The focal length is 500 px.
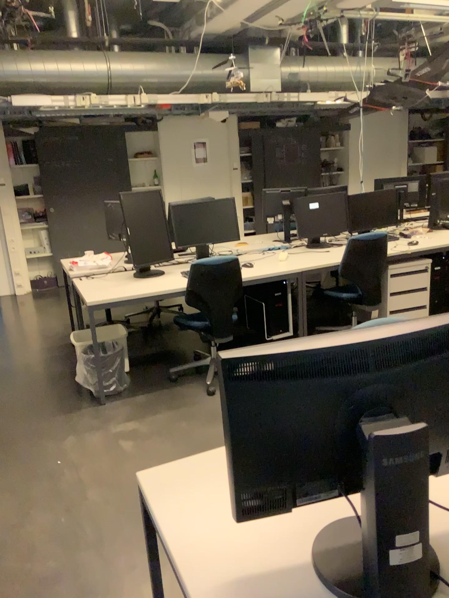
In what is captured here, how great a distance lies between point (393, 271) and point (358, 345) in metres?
3.50

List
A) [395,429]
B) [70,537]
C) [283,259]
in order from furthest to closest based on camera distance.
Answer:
[283,259], [70,537], [395,429]

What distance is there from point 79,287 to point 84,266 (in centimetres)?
68

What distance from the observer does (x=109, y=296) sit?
3.27 metres

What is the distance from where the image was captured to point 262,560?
1.02 metres

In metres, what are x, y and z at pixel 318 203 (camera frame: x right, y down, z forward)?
(0.86, -0.81, 4.49)

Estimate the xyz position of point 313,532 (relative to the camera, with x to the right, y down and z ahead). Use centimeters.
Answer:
(20, 53, 109)

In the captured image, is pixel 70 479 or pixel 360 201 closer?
pixel 70 479

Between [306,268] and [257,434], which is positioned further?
[306,268]

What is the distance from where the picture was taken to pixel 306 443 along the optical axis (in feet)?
3.04

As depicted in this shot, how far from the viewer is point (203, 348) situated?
3826 mm

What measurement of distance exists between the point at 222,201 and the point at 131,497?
2.51 meters

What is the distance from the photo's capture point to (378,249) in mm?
3771

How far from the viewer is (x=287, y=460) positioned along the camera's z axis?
36.9 inches

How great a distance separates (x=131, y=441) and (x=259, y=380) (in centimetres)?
219

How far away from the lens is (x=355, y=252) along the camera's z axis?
12.6ft

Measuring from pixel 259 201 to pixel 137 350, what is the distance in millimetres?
1971

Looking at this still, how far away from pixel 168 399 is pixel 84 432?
0.61m

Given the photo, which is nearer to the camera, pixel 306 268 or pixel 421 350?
pixel 421 350

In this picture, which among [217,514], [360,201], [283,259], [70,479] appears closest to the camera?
[217,514]

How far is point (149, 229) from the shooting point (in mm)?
3742

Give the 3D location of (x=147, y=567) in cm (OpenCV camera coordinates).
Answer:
(-23, 81, 147)

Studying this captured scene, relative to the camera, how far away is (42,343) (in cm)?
459
